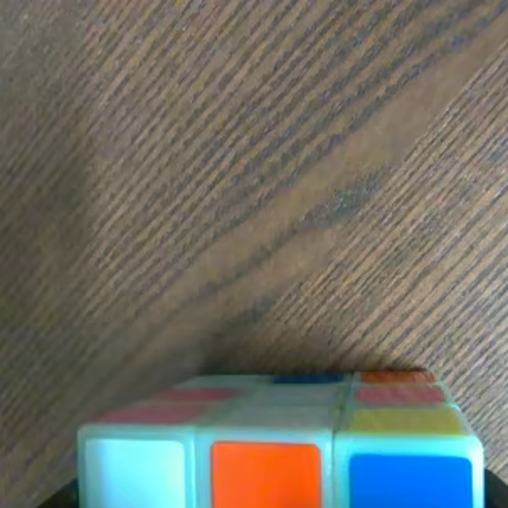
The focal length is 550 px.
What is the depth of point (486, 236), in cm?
12.0
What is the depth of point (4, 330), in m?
0.144
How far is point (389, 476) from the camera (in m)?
0.069
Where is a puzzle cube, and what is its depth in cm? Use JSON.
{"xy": [264, 446], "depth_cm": 7.2}
